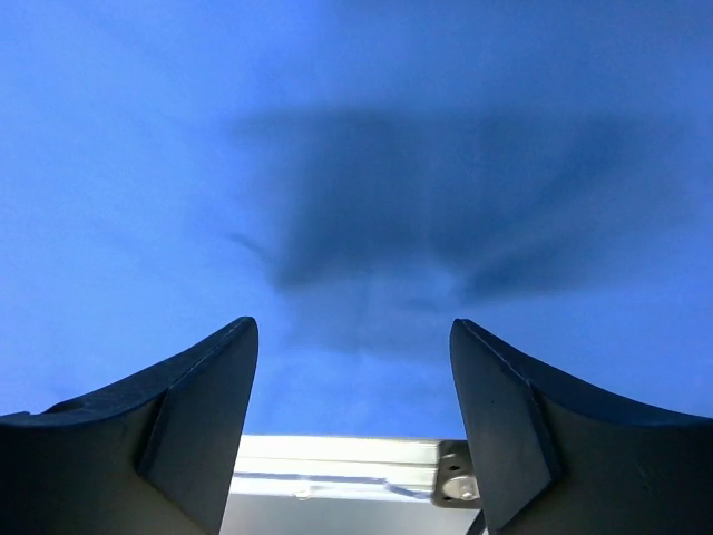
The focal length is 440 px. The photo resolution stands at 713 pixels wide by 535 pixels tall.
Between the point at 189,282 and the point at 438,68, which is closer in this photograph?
the point at 438,68

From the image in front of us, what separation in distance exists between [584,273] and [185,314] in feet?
0.519

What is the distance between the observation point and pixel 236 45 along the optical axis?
4.63 inches

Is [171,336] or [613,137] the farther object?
[171,336]

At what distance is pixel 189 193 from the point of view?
0.487ft

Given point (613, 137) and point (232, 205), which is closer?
point (613, 137)

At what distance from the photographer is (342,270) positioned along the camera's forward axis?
16.4cm

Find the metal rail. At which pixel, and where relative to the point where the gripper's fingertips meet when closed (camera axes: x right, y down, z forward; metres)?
(345,468), offset (-0.002, 0.102, 0.112)

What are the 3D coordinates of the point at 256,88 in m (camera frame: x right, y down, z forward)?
(-0.028, -0.051, 0.124)

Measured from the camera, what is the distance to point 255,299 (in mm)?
177

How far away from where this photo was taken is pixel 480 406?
0.365ft

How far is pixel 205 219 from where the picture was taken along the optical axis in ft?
0.507

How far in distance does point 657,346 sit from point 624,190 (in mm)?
80

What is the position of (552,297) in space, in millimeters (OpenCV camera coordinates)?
(74, 12, 164)

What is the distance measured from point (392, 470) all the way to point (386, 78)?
0.740 ft

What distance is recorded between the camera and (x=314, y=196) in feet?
0.475

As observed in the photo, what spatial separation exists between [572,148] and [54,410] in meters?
0.139

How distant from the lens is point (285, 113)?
0.420ft
